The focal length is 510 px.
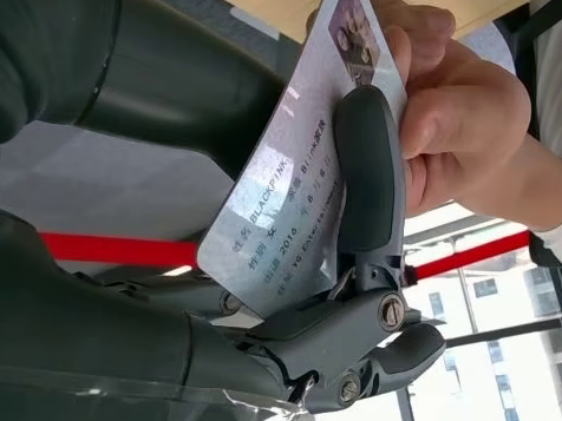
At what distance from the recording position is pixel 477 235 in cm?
400.2

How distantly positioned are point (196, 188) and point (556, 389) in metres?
2.684

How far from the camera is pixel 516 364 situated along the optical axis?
338.6cm

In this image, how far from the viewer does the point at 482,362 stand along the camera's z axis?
139.81 inches

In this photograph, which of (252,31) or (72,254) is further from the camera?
(252,31)

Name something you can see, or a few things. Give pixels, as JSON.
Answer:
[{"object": "ID card", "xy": [294, 193]}]

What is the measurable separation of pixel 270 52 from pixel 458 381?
2.904 meters

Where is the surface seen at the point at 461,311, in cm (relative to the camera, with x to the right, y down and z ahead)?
(137.5, 77.7, 373.4)

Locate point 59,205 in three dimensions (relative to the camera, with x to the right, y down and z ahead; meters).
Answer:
(-1.186, -0.025, 2.942)

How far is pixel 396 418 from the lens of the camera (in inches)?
144.30

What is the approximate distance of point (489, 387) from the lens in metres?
3.482

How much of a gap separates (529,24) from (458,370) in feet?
11.290

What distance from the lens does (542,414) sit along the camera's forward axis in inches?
126.65

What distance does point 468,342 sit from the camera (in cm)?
365.0

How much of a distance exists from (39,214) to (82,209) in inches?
8.61

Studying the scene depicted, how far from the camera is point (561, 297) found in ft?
10.240
